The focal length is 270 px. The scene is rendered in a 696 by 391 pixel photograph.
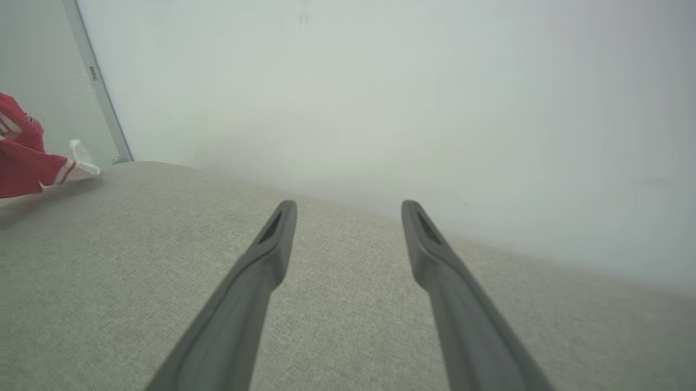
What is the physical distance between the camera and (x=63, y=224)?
322mm

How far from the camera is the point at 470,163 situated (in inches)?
17.18

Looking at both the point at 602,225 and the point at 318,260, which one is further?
the point at 602,225

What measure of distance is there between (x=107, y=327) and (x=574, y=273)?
0.451 meters

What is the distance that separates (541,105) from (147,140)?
98.2 centimetres

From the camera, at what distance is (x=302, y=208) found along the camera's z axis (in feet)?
1.240

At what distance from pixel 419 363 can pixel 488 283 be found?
11.8 cm

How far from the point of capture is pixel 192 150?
2.357 feet

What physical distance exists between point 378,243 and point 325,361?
0.484ft

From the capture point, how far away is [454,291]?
0.225ft

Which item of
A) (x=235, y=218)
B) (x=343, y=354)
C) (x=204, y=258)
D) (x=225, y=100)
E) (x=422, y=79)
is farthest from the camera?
(x=225, y=100)

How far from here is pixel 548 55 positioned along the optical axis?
1.107ft

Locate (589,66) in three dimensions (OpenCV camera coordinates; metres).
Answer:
(0.310, -0.162, 0.324)

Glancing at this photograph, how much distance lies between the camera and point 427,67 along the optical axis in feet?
1.320

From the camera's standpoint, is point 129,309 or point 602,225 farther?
point 602,225

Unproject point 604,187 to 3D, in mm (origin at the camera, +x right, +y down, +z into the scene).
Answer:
(374, -8, 369)

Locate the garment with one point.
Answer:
[27,157]

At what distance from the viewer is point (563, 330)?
213 millimetres
